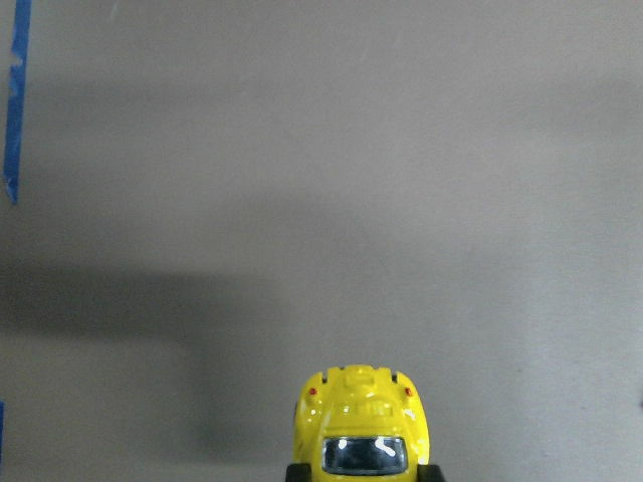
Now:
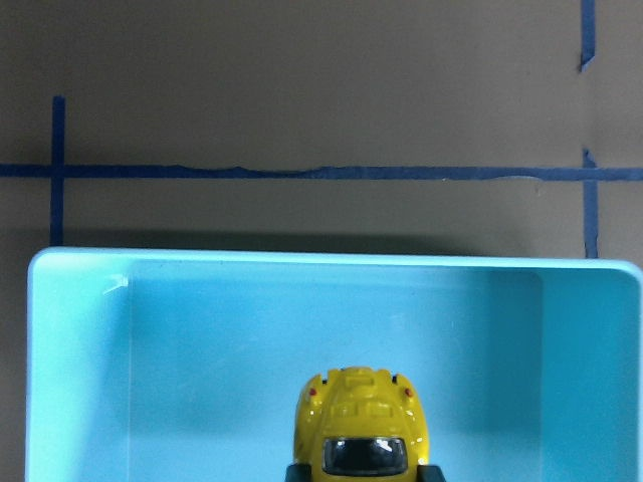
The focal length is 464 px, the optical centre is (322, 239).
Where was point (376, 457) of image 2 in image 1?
moved
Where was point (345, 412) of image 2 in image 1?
moved
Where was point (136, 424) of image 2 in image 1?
out of view
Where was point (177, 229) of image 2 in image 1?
out of view
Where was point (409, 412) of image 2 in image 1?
moved
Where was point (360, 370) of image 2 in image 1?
moved
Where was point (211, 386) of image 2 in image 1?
out of view
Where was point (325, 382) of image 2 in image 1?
moved
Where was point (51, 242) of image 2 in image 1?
out of view
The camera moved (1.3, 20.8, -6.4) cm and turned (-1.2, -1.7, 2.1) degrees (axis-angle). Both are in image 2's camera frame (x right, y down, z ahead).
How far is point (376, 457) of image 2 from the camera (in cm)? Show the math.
In image 1: it moved, so can't triangulate
Depth ≈ 14.3 cm
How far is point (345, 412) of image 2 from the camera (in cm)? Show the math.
In image 1: it moved, so can't triangulate
Depth ≈ 15.2 cm
